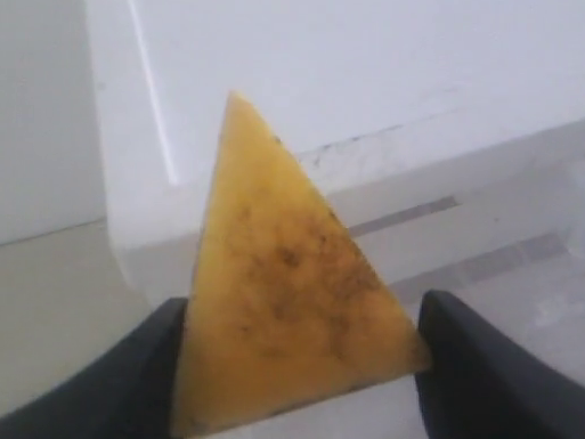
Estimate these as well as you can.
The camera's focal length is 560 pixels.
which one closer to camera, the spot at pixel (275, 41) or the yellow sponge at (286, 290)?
yellow sponge at (286, 290)
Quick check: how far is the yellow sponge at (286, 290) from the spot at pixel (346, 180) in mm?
70
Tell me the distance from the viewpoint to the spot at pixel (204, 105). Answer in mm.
207
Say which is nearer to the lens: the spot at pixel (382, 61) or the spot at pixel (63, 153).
spot at pixel (382, 61)
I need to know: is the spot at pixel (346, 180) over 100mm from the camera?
yes
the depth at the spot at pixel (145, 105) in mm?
206
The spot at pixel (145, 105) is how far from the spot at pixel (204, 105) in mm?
21
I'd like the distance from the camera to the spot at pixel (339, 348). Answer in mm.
106
